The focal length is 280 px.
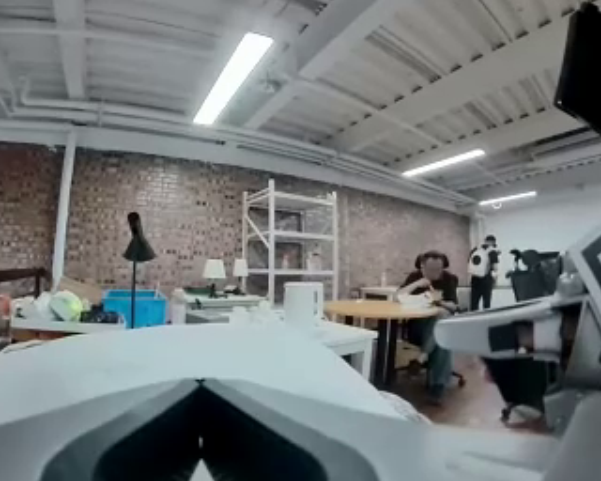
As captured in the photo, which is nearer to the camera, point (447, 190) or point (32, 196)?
point (32, 196)

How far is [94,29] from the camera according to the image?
1.591 m

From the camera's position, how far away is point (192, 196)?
3187mm

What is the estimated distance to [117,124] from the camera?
266.8 centimetres

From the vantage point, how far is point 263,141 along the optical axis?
135.25 inches

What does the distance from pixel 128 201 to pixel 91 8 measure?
1.969 metres

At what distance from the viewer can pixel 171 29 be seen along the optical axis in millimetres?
1868

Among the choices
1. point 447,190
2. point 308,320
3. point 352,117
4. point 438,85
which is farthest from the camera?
point 447,190

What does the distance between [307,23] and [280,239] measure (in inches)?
94.73

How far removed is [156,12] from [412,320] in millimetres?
3413

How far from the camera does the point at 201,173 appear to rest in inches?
129.67

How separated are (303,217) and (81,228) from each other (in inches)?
114.53

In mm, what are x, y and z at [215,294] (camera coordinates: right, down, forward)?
(-763, 501, 2514)

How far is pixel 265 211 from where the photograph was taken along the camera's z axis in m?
3.756

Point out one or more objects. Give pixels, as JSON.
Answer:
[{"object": "pillow", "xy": [147, 357]}]

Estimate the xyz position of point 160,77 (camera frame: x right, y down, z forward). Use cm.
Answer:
(-130.9, -170.5, 241.9)

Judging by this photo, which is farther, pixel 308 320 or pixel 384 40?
pixel 384 40

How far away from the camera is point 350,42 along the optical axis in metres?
1.955
